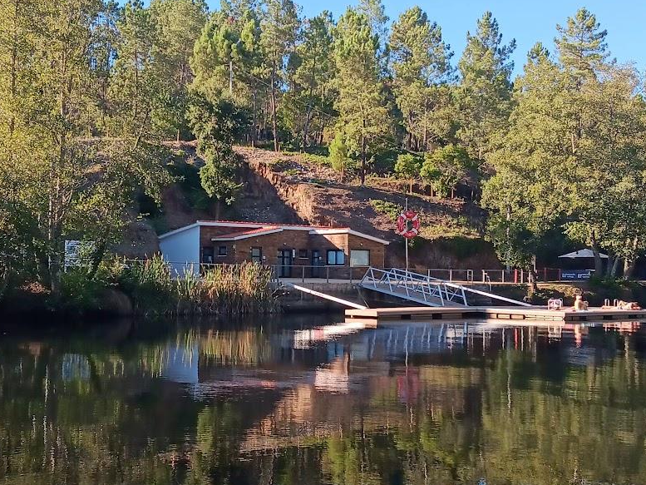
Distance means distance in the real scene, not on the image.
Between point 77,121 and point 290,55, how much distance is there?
42072mm

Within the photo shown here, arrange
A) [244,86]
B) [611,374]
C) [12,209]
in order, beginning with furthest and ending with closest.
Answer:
[244,86] → [12,209] → [611,374]

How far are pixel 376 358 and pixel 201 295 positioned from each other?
52.3 ft

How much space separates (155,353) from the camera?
2649 centimetres

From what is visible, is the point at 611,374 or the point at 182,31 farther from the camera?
the point at 182,31

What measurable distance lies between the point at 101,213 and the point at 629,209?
31495 millimetres

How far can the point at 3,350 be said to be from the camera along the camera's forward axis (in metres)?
26.2

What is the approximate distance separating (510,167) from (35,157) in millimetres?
30715

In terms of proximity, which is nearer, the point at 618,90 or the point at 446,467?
the point at 446,467

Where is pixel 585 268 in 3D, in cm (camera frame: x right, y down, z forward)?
(1781, 175, 6668)

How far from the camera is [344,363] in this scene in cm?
2553

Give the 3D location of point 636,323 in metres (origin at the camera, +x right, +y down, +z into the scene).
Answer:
(14.42, 3.72, 45.46)

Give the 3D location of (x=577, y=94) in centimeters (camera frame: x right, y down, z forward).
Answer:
(1461, -857, 5640)

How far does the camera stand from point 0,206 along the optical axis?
34695mm

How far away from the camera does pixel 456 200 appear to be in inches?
2690

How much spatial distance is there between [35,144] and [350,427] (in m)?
24.2

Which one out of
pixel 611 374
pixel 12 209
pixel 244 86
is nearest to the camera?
pixel 611 374

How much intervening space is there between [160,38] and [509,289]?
31536 millimetres

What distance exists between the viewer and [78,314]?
37.0 m

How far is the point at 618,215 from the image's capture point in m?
54.7

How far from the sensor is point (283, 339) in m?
32.5

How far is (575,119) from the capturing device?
186 ft
